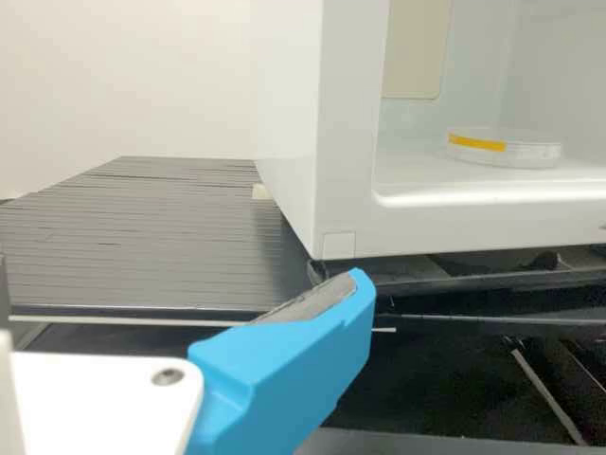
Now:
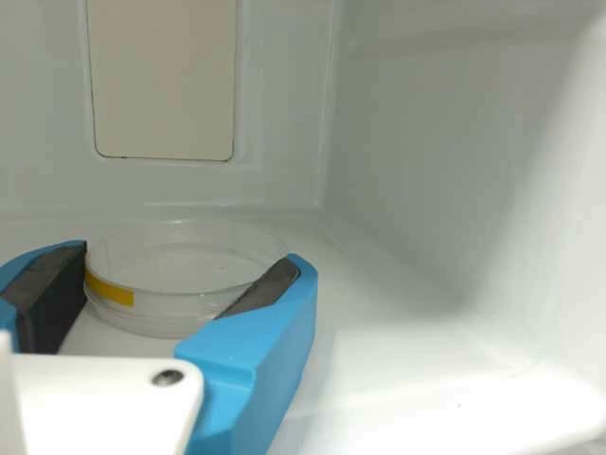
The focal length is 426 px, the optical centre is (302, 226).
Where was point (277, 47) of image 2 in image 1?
[478, 37]
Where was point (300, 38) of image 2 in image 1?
[493, 30]
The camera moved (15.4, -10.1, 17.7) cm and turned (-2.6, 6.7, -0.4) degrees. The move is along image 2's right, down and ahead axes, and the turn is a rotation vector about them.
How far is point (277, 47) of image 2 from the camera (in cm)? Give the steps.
Match in image 1: (478, 37)
Lens distortion: small
Corrected for the turn = (478, 37) rotated by (2.6, -6.7, 0.4) degrees = (426, 23)
Shift in x = 426 − 277 = 149 px
Pixels from centre = 426 − 302 = 124 px
Depth = (focal length × move right − pixels from centre × move ahead) / shift = (426 × 15.4 − 124 × 17.7) / 149 = (6560.4 − 2194.8) / 149 = 4365.6 / 149 = 29.3 cm
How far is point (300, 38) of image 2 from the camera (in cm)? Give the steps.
Match in image 1: (493, 30)
Lens distortion: small
Corrected for the turn = (493, 30) rotated by (2.6, -6.7, 0.4) degrees = (441, 17)
Shift in x = 441 − 300 = 141 px
Pixels from centre = 441 − 302 = 139 px
Depth = (focal length × move right − pixels from centre × move ahead) / shift = (426 × 15.4 − 139 × 17.7) / 141 = (6560.4 − 2460.3) / 141 = 4100.1 / 141 = 29.1 cm
